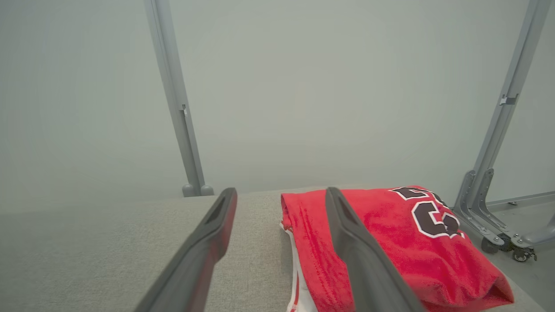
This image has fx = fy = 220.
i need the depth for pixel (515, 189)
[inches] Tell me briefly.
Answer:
Pixel (515, 189) appears at a camera distance of 32.0 in.
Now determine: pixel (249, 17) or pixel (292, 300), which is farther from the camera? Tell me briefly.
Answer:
Between pixel (292, 300) and pixel (249, 17), the one that lies farther from the camera is pixel (249, 17).
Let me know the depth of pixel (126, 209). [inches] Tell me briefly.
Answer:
The distance between the lens and pixel (126, 209) is 15.3 in.
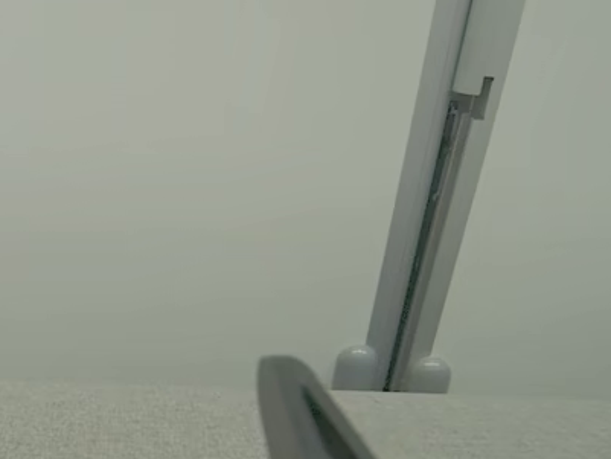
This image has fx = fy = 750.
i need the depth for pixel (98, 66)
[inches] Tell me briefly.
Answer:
Pixel (98, 66) appears at a camera distance of 25.3 in.
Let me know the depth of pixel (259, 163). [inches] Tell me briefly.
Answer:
The distance between the lens and pixel (259, 163) is 27.5 in.
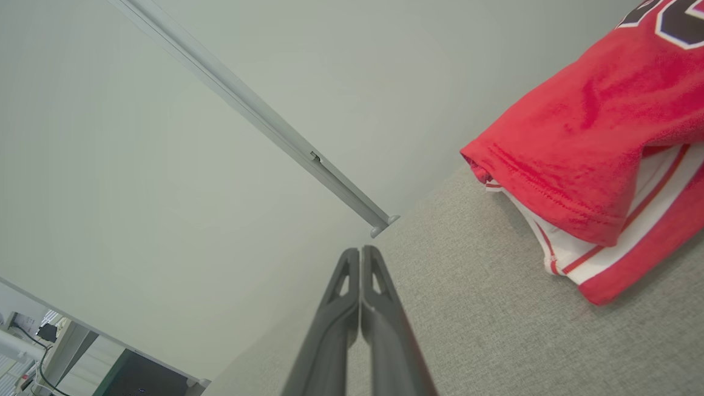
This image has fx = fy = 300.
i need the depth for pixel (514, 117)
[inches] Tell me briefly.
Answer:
Pixel (514, 117) appears at a camera distance of 9.9 in.
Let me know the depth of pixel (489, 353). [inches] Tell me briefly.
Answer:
The distance between the lens and pixel (489, 353) is 7.8 in.
